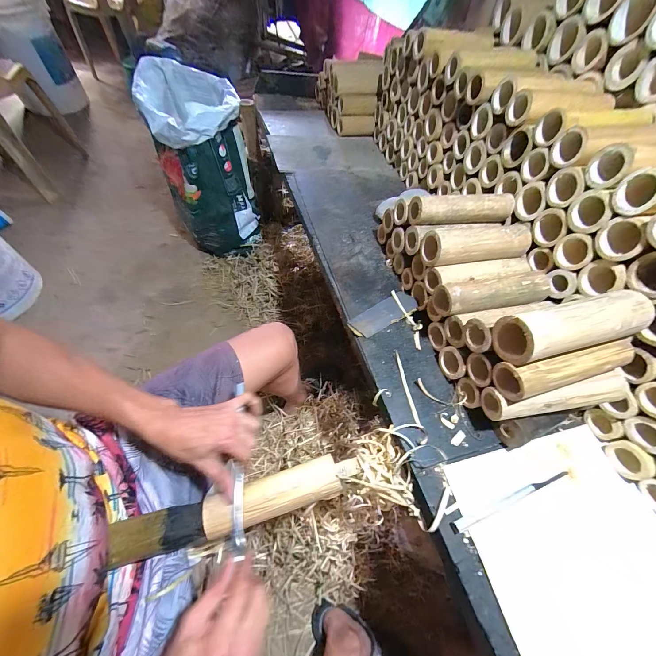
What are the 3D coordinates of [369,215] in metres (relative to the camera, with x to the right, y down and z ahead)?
(0.105, -0.280, 0.696)

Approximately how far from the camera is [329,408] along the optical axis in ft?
2.876

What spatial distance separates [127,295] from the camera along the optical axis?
1.213 meters

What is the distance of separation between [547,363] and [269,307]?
966mm

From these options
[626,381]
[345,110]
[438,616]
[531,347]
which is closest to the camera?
[531,347]

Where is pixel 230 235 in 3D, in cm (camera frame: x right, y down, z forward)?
(-43.1, -40.9, 123.6)

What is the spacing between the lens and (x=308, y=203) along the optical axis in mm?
708

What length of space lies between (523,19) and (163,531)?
3.662 feet

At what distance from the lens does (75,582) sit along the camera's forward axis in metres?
0.254

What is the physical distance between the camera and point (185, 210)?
110.5cm

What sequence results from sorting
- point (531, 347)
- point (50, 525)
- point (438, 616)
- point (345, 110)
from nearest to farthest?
point (50, 525), point (531, 347), point (438, 616), point (345, 110)

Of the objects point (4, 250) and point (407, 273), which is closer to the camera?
point (407, 273)

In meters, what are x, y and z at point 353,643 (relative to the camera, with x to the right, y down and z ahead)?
(0.057, 0.691, 0.609)

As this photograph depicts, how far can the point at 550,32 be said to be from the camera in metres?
0.556

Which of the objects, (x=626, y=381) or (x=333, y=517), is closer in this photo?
(x=626, y=381)

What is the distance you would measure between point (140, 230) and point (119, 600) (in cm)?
161.3

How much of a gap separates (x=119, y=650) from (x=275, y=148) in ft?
3.429

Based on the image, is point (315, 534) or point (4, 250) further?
point (4, 250)

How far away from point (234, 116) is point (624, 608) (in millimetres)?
1514

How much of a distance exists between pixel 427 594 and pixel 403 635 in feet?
0.369

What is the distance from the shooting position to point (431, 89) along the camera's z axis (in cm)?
63.7

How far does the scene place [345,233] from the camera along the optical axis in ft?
2.096

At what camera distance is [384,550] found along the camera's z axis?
731 millimetres
